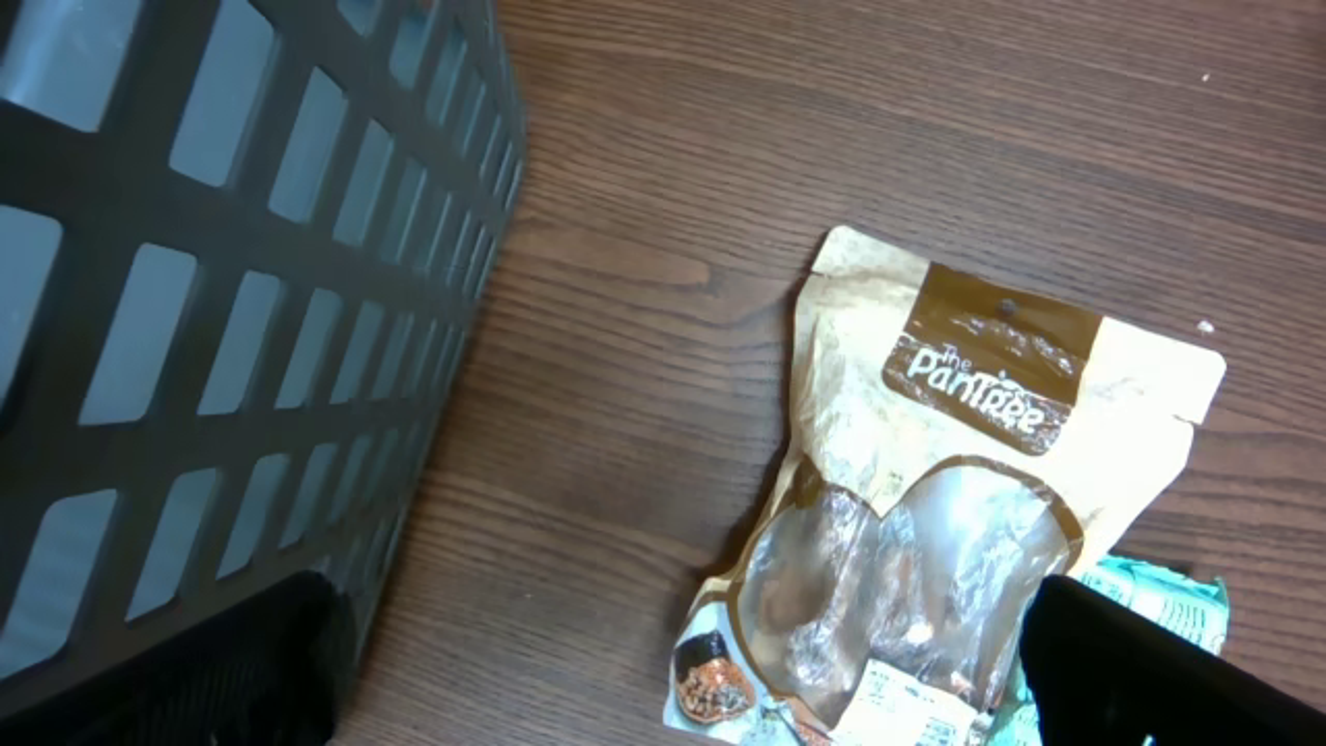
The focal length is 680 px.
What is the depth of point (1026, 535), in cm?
26.0
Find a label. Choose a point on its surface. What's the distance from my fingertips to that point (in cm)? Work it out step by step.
Where the fingertips would meet: pixel (658, 613), depth ≈ 9.5 cm
Label: pixel (991, 351), depth ≈ 26.2 cm
Forward = object depth - fingertip depth = 26.2 - 9.5 = 16.7 cm
Right of the fingertips ≈ 12.8 cm
Down from the fingertips ≈ -4.3 cm
Total distance = √(forward² + right² + down²) = √(16.7² + 12.8² + (-4.3)²) = 21.5 cm
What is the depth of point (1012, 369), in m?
0.26
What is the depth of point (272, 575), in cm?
17.1
